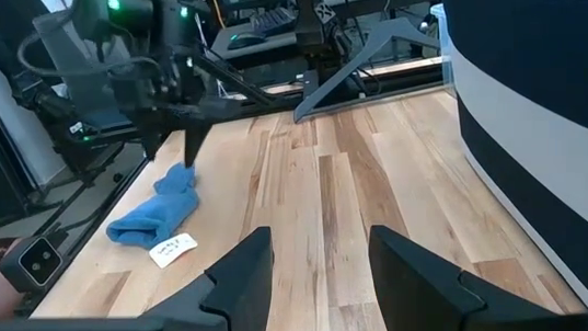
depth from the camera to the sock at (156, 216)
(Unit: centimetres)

43.3 cm

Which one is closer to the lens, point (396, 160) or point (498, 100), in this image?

Point (498, 100)

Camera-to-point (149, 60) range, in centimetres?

40.9 cm

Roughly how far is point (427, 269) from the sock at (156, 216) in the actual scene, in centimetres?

41.3 cm

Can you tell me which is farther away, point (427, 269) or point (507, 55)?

Point (507, 55)

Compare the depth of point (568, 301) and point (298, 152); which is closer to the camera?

Point (568, 301)

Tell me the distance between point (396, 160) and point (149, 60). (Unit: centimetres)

33.6 cm

